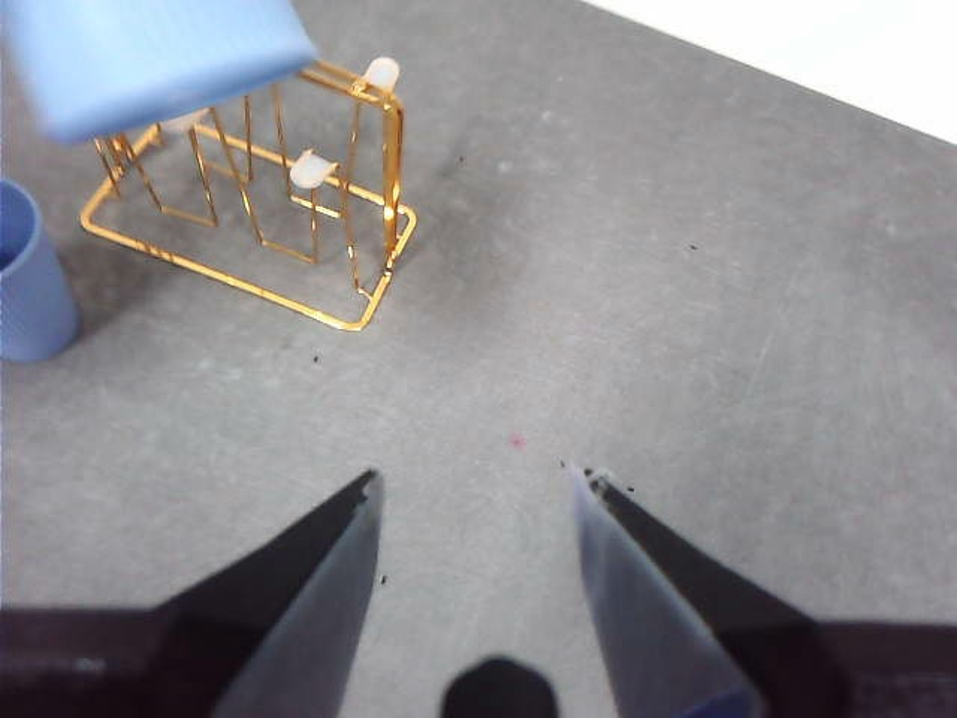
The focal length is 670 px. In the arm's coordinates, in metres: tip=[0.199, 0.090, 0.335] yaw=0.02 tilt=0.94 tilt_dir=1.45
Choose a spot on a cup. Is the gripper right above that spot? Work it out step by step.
Cup: pixel (38, 307)
Going straight down, the gripper lands at: (382, 677)
Error right in the image ≈ -0.226 m
Error up in the image ≈ 0.189 m
Image right, in the arm's axes = (cos(yaw), sin(yaw)) = (cos(0.02), sin(0.02)) = (1.000, 0.020)
Image up, in the arm's axes = (-sin(yaw), cos(yaw)) = (-0.020, 1.000)
Move = error right * image right + error up * image up = -0.226 * (1.000, 0.020) + 0.189 * (-0.020, 1.000) = (-0.230, 0.184) m
Target = tip + move = (0.199, 0.090) + (-0.230, 0.184) = (-0.031, 0.274) m
Distance to move = sqrt((-0.230)^2 + 0.184^2) = 0.295 m
Lined up (within 0.02 m)? 0.295 >= 0.02, so no
